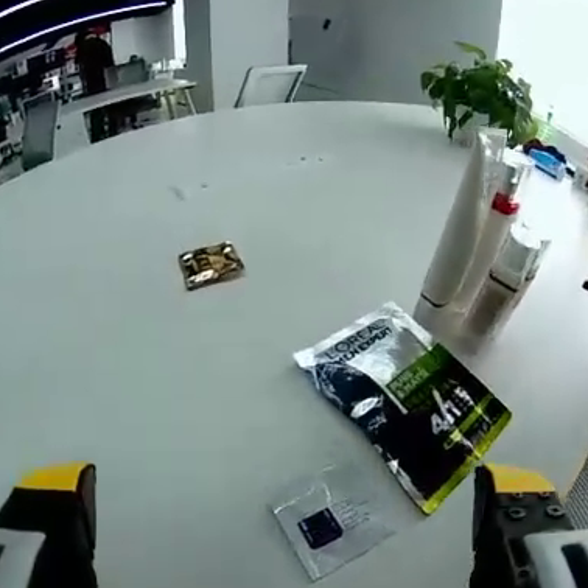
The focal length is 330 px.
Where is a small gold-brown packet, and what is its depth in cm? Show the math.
Location: (210, 265)
Opposite edges: (182, 272), (237, 254)
Apparent span = √((237 - 182)² + (272 - 254)²) = 58 px
Real span ≈ 6.3 cm
Depth = focal length × real span / apparent span = 330 × 6.3 / 58 = 35.8 cm
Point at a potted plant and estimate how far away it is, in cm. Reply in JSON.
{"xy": [481, 94], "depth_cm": 58.9}
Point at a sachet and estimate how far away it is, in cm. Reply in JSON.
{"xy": [406, 402], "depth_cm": 23.2}
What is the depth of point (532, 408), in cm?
22.2
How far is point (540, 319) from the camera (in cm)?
29.4
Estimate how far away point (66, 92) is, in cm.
293.5
